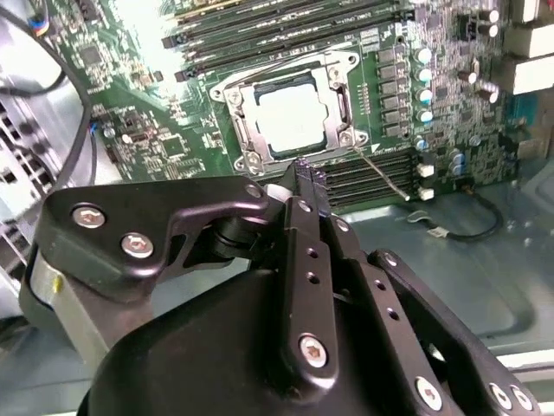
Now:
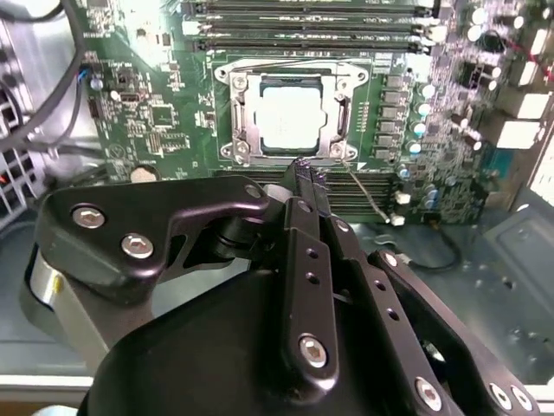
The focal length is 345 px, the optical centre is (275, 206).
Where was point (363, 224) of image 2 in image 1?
[392, 205]
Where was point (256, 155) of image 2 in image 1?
[268, 162]
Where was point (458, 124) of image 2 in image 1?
[466, 80]
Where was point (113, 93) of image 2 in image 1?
[124, 136]
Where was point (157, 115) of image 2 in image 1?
[168, 147]
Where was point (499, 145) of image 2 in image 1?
[515, 91]
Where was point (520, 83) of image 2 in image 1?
[525, 20]
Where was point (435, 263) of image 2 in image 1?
[476, 229]
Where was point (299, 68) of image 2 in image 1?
[287, 68]
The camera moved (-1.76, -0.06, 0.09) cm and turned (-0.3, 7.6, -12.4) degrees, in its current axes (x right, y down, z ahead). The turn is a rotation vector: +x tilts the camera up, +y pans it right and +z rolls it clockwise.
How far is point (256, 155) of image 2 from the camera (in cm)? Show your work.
In image 1: (268, 162)
Lens distortion: small
With the camera's turn undone = (268, 162) rotated by (0.3, -7.6, 12.4) degrees = (232, 154)
Disparity in x = 232 - 256 = -24 px
Pixels from centre = 232 - 275 = -43 px
Depth = (focal length · move right - pixels from centre · move ahead) / disparity = (345 · (-1.76) - (-43) · 0.09) / (-24) = (-607.2 - (-3.87)) / (-24) = -603.33 / (-24) = 25.1 cm
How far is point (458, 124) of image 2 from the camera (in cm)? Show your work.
In image 1: (466, 80)
Lens distortion: small
With the camera's turn undone = (466, 80) rotated by (0.3, -7.6, 12.4) degrees = (431, 123)
Disparity in x = 431 - 458 = -27 px
Pixels from centre = 431 - 275 = 156 px
Depth = (focal length · move right - pixels from centre · move ahead) / disparity = (345 · (-1.76) - 156 · 0.09) / (-27) = (-607.2 - 14.04) / (-27) = -621.24 / (-27) = 23.0 cm
